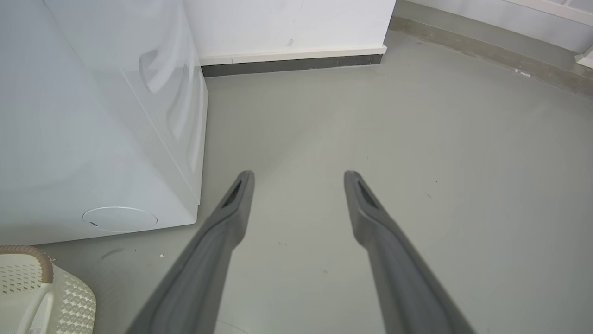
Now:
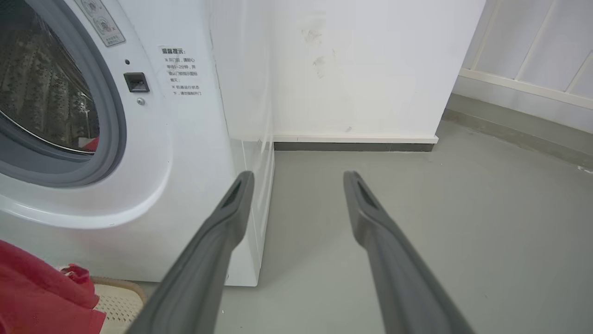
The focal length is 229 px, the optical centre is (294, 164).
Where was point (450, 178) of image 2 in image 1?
[397, 90]
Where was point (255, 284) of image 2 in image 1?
[193, 221]
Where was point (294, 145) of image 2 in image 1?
[229, 68]
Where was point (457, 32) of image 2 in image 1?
out of view
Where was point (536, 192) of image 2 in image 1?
[477, 97]
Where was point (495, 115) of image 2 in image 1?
[443, 22]
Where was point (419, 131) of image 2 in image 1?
[366, 41]
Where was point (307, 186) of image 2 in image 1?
[248, 113]
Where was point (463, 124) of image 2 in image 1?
[411, 34]
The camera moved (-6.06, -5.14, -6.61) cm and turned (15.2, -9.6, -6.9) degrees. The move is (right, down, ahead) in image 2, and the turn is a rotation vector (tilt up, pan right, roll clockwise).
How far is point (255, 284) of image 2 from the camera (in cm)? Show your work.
In image 1: (193, 221)
Lens distortion: small
With the camera's turn undone = (193, 221) rotated by (-15.2, 9.6, 6.9) degrees = (219, 274)
Parallax in x = 219 − 255 = -36 px
Pixels from centre = 219 − 294 = -75 px
Depth = (focal length × move right − pixels from centre × move ahead) ÷ parallax = (229 × (-6.06) − (-75) × (-6.61)) ÷ (-36) = (-1387.74 − 495.75) ÷ (-36) = -1883.49 ÷ (-36) = 52.3 cm
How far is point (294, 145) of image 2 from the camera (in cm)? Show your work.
In image 1: (229, 68)
Lens distortion: small
With the camera's turn undone = (229, 68) rotated by (-15.2, 9.6, 6.9) degrees = (279, 131)
Parallax in x = 279 − 294 = -15 px
Pixels from centre = 279 − 294 = -15 px
Depth = (focal length × move right − pixels from centre × move ahead) ÷ parallax = (229 × (-6.06) − (-15) × (-6.61)) ÷ (-15) = (-1387.74 − 99.15) ÷ (-15) = -1486.89 ÷ (-15) = 99.1 cm
